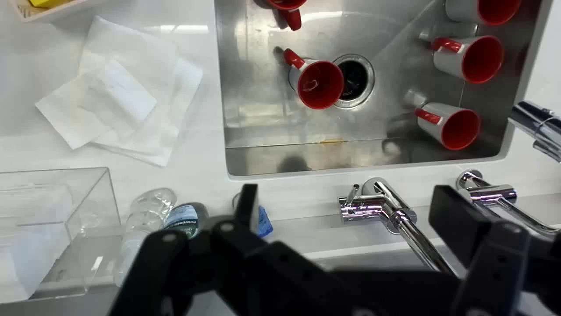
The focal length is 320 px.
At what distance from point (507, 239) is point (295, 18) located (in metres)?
0.577

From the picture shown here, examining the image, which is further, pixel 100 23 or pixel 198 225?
pixel 198 225

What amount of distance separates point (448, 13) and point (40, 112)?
0.770 m

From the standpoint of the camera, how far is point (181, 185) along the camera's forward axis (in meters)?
0.549

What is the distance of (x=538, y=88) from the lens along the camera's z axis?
62.7cm

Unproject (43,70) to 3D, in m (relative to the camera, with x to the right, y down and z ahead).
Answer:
(-0.335, -0.125, 0.450)

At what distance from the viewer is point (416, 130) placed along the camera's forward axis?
0.801 meters

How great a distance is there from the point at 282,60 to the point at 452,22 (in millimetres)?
379

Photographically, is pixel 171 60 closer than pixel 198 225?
Yes

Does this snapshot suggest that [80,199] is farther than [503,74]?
No

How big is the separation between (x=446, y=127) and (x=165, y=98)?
0.591 m

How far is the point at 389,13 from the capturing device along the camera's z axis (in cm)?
67.1

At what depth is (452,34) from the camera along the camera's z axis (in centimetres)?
70.8

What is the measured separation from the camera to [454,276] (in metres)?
0.093

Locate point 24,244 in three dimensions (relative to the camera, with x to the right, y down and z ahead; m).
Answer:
(-0.288, 0.095, 0.359)

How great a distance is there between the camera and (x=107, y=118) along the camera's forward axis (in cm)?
46.2

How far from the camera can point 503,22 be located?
57.7 cm
